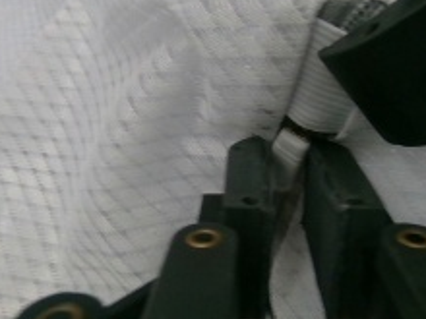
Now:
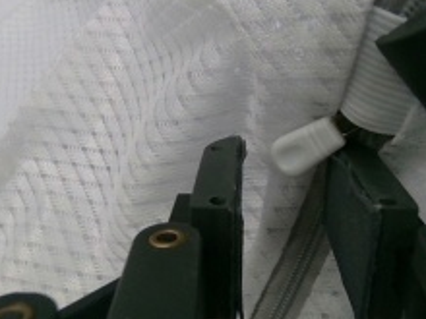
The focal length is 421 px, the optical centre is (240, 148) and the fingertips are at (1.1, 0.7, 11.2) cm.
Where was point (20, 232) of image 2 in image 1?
out of view
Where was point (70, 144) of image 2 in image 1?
[30, 149]
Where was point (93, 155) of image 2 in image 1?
[53, 161]
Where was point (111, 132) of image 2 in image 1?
[71, 138]
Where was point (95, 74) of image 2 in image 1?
[55, 79]
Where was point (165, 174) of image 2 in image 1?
[126, 179]
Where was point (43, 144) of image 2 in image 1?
[3, 150]
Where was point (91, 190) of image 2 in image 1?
[51, 196]
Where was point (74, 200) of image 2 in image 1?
[33, 206]
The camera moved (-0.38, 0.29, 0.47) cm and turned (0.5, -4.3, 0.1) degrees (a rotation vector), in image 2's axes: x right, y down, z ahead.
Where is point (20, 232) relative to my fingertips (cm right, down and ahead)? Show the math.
Match in image 1: out of view, so can't triangulate
Depth ≈ 15.6 cm
Right of the camera = (x − centre x) × depth ÷ focal length = (20 − 240) × 15.6 ÷ 421 = -8.2 cm
Down from the camera = (y − centre y) × depth ÷ focal length = (232 − 148) × 15.6 ÷ 421 = 3.1 cm
From the fingertips = (right, down, depth) − fingertips = (-8.2, 3.1, 15.6) − (1.1, 0.7, 11.2) = (-9.3, 2.4, 4.4) cm
Between the fingers? no
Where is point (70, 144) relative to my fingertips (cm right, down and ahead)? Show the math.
Match in image 1: (30, 149)
Lens distortion: small
Corrected for the turn = (30, 149) rotated by (-0.5, 4.3, -0.1) degrees = (68, 153)
Disparity in y = 153 − 144 = 9 px, too small to triangulate
Depth ≈ 15.8 cm
Right of the camera = (x − centre x) × depth ÷ focal length = (70 − 240) × 15.8 ÷ 421 = -6.4 cm
Down from the camera = (y − centre y) × depth ÷ focal length = (144 − 148) × 15.8 ÷ 421 = -0.2 cm
From the fingertips = (right, down, depth) − fingertips = (-6.4, -0.2, 15.8) − (1.1, 0.7, 11.2) = (-7.5, -0.9, 4.6) cm
Between the fingers? no
